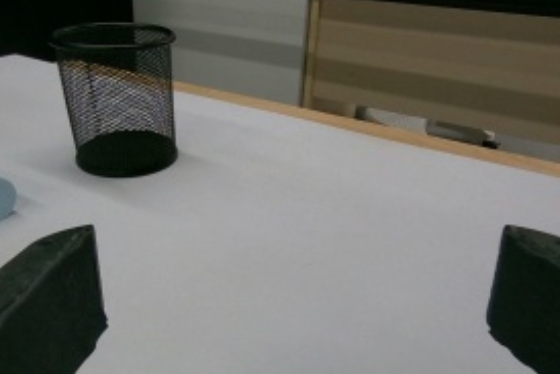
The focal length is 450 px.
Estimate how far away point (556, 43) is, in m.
1.136
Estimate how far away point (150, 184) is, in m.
0.334
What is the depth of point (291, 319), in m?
0.221
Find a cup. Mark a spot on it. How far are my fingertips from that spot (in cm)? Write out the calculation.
Where the fingertips would meet: pixel (289, 250), depth: about 11.2 cm
Cup: pixel (113, 54), depth: about 29.5 cm
Forward = object depth - fingertip depth = 29.5 - 11.2 = 18.3 cm
Right of the fingertips: about -10.2 cm
Down from the fingertips: about -11.7 cm
Straight-line distance = sqrt(forward^2 + right^2 + down^2) = sqrt(18.3^2 + (-10.2)^2 + (-11.7)^2) = 24.0 cm
